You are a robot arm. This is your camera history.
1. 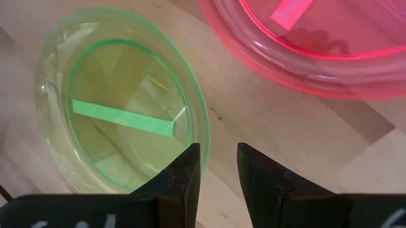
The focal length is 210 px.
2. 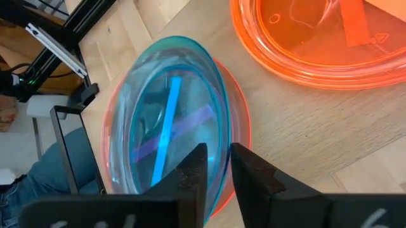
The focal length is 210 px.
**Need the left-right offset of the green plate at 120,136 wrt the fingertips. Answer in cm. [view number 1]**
About 7.8 cm left.

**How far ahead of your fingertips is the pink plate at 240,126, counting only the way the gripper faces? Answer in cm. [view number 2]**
Around 4.8 cm forward.

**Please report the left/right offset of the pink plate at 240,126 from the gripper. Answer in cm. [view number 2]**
1.9 cm right, roughly.

